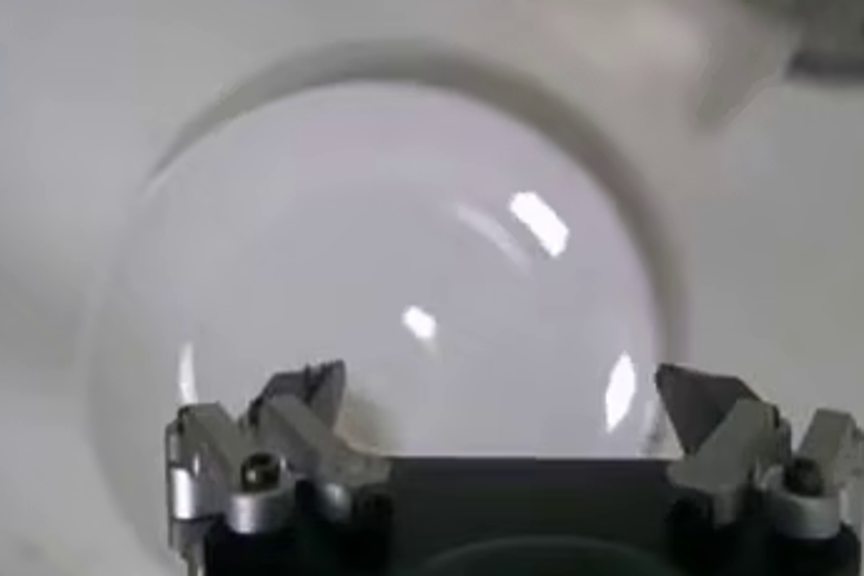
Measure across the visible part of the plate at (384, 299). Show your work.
Real span ≈ 30.0 cm
Edges: (103, 326), (634, 251)
Span in the image = sqrt((634 - 103)^2 + (326 - 251)^2) = 536 px
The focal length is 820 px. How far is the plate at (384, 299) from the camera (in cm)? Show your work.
Distance from the camera = focal length * real span / span in the image = 820 * 30.0 / 536 = 45.9 cm
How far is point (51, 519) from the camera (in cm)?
46.8
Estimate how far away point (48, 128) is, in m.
0.442
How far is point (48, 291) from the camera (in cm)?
45.2
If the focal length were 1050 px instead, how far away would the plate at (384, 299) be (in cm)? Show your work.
Distance from the camera = focal length * real span / span in the image = 1050 * 30.0 / 536 = 58.8 cm
